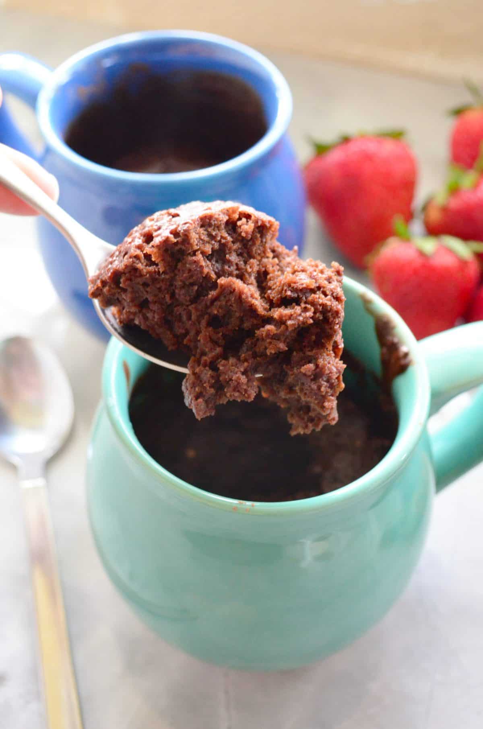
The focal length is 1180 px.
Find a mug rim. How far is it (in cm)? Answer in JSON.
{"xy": [300, 503], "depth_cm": 25.7}
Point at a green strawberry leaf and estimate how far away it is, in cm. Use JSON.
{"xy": [348, 137], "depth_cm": 42.4}
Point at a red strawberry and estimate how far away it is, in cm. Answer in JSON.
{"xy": [362, 189], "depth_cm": 41.2}
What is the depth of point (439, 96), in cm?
47.9
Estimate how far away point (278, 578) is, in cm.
27.1
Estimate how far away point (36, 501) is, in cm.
34.1
